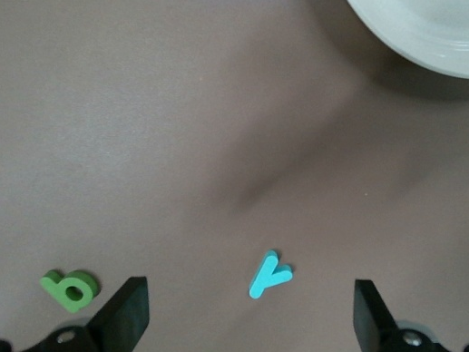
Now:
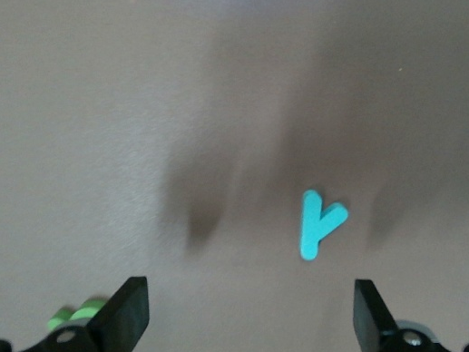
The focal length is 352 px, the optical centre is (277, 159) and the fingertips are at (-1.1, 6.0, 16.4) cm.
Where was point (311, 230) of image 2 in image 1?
[262, 279]
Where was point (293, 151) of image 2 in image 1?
[271, 221]
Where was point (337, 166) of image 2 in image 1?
[297, 241]
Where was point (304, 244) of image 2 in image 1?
[253, 287]
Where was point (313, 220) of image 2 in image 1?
[267, 272]
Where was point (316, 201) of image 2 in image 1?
[273, 261]
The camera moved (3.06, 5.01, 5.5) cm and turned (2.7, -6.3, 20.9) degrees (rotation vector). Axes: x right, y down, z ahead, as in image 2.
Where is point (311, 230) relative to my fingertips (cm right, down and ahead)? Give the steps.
In image 1: (262, 279)
Lens distortion: small
Without the rotation = (262, 279) rotated by (-2.7, 6.3, -20.9) degrees = (348, 289)
Shift in y = 289 - 230 = 59 px
Pixels from centre = 289 - 159 = 130 px
Depth = (focal length * move down - pixels from centre * move ahead) / shift = (352 * 5.01 - 130 * 5.5) / 59 = (1763.52 - 715) / 59 = 1048.52 / 59 = 17.8 cm
Right of the camera = (x - centre x) * depth / focal length = (311 - 277) * 17.8 / 352 = 1.7 cm
Down from the camera = (y - centre y) * depth / focal length = (230 - 159) * 17.8 / 352 = 3.6 cm
From the fingertips = (right, down, depth) - fingertips = (1.7, 3.6, 17.8) - (-1.1, 6.0, 16.4) = (2.8, -2.4, 1.4) cm
Would closing now pinch that exact spot? no
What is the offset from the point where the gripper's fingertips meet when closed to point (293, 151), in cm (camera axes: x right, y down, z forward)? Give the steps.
In image 1: (271, 221)
Lens distortion: small
Without the rotation = (271, 221) rotated by (-2.7, 6.3, -20.9) degrees = (335, 229)
Shift in y = 229 - 151 = 78 px
Pixels from centre = 229 - 159 = 70 px
Depth = (focal length * move down - pixels from centre * move ahead) / shift = (352 * 5.01 - 70 * 5.5) / 78 = (1763.52 - 385) / 78 = 1378.52 / 78 = 17.7 cm
Right of the camera = (x - centre x) * depth / focal length = (293 - 277) * 17.7 / 352 = 0.8 cm
Down from the camera = (y - centre y) * depth / focal length = (151 - 159) * 17.7 / 352 = -0.4 cm
From the fingertips = (right, down, depth) - fingertips = (0.8, -0.4, 17.7) - (-1.1, 6.0, 16.4) = (1.9, -6.4, 1.3) cm
Would closing now pinch that exact spot? no
